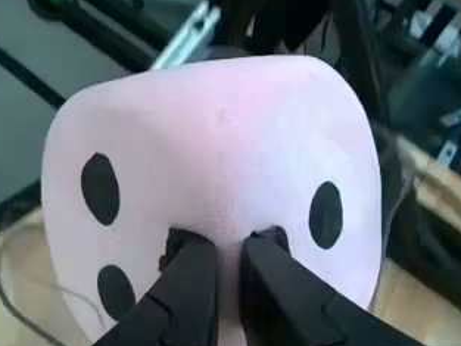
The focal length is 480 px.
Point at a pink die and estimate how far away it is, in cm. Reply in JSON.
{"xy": [206, 137], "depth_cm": 10.1}
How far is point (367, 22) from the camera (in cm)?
33.9
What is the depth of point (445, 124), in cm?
196.2
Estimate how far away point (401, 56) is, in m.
2.282
